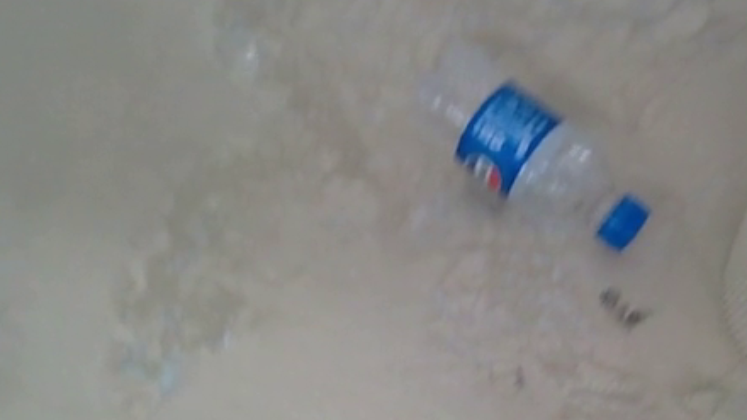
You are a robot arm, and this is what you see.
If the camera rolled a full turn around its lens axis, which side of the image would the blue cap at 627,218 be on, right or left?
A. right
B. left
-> A
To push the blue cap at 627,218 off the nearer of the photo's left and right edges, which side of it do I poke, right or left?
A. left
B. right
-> A
